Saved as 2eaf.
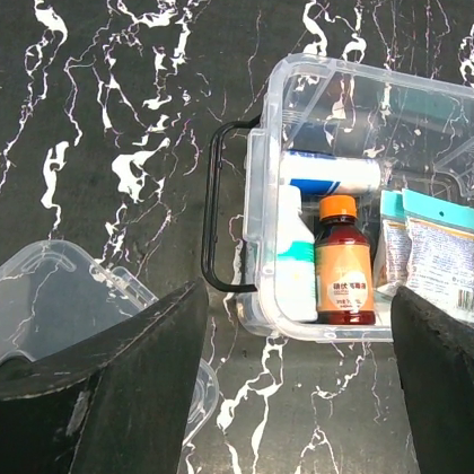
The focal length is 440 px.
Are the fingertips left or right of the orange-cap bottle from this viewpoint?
left

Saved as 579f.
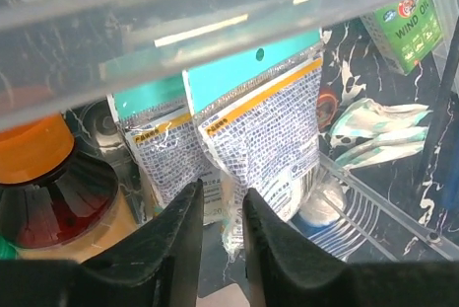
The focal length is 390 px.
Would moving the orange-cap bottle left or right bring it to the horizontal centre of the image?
right

